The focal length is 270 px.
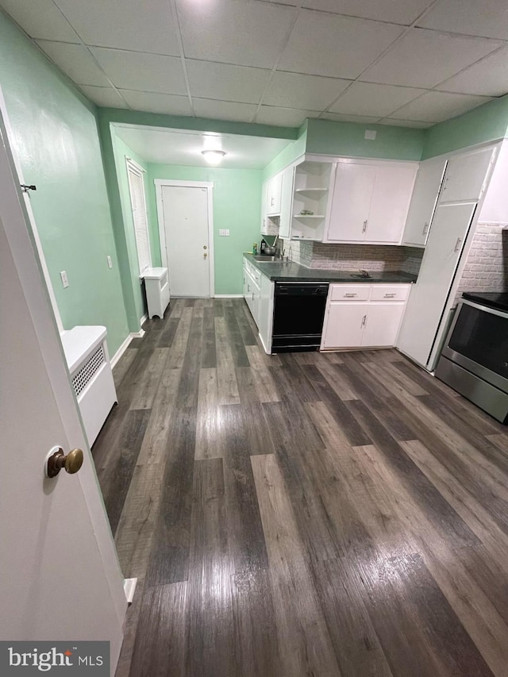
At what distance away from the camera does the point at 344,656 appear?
1008mm

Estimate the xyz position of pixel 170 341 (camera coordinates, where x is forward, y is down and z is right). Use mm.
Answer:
(3570, 43, -1122)

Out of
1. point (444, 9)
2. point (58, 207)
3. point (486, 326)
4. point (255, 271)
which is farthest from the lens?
point (255, 271)

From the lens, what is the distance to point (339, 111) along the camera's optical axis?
260 centimetres

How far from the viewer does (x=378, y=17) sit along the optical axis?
141 cm

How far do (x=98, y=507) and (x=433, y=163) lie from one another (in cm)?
400

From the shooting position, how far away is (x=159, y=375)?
2801 millimetres

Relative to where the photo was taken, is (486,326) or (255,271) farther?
(255,271)

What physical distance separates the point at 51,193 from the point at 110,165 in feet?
4.43

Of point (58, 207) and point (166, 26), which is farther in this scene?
point (58, 207)

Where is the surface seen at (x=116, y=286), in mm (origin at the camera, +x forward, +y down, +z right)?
(3125, -615, -1616)

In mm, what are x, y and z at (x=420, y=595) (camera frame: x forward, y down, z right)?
(1186, 1145, 740)

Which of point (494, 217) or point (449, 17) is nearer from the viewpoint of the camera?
point (449, 17)

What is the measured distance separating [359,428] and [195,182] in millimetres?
4775

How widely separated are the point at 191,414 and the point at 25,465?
1760 millimetres

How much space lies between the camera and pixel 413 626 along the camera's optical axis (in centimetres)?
109

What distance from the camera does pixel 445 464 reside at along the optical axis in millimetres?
1830

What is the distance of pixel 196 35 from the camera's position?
1.60 meters

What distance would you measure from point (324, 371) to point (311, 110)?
2633mm

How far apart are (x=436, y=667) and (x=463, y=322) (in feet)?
8.20

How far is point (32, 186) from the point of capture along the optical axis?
1.46 meters

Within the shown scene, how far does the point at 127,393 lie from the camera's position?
8.18ft

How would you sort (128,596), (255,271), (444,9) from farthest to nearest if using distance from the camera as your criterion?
1. (255,271)
2. (444,9)
3. (128,596)
